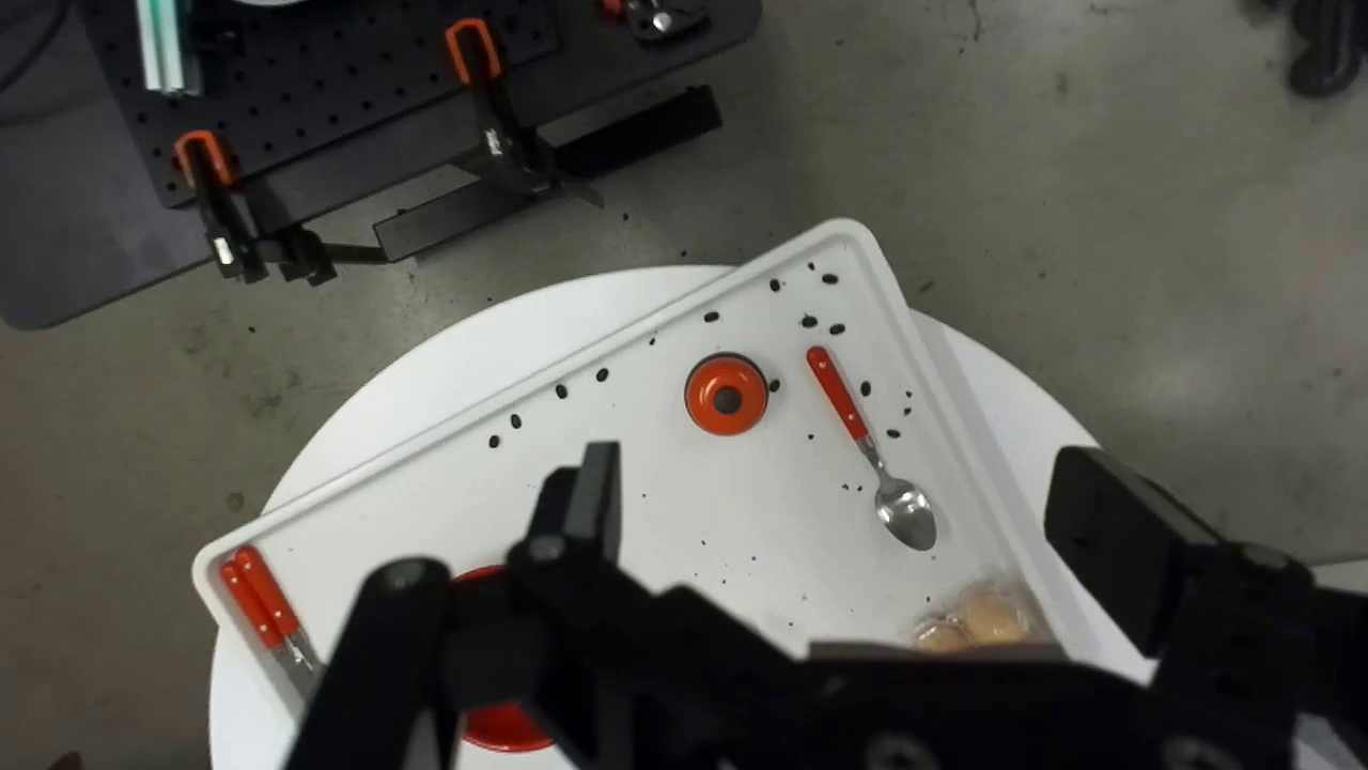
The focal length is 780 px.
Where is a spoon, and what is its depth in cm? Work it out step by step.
Pixel: (904, 509)
Opposite edges: (822, 390), (931, 546)
Size in the image = √((931 − 822)² + (546 − 390)²) = 190 px
True size ≈ 16.4 cm
Distance = focal length × true size ÷ size in the image = 780 × 16.4 ÷ 190 = 67.3 cm
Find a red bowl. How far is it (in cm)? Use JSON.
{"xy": [500, 728], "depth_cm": 67.4}
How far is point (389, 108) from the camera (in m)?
0.538
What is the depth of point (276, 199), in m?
0.564
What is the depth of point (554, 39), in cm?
53.2
